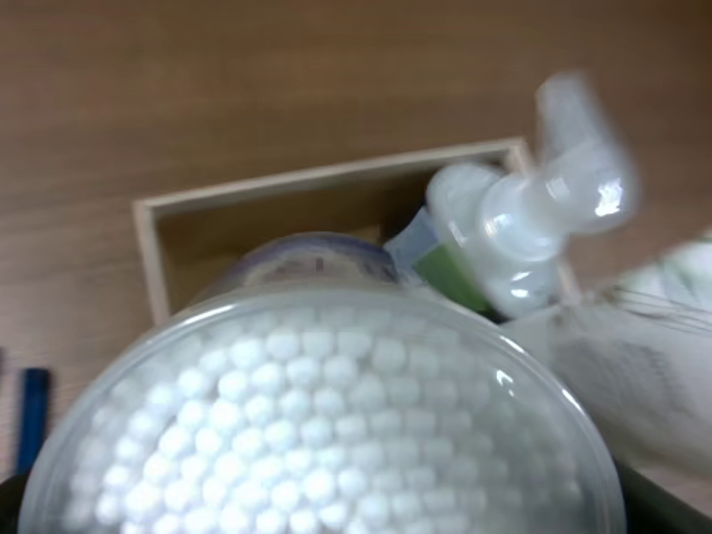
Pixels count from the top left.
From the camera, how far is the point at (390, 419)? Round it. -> 6 centimetres
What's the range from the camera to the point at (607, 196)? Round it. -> 17 centimetres
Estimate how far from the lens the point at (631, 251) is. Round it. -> 37 centimetres
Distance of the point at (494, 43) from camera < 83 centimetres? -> Yes
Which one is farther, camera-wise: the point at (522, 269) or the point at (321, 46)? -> The point at (321, 46)
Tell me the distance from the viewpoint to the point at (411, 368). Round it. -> 6 centimetres
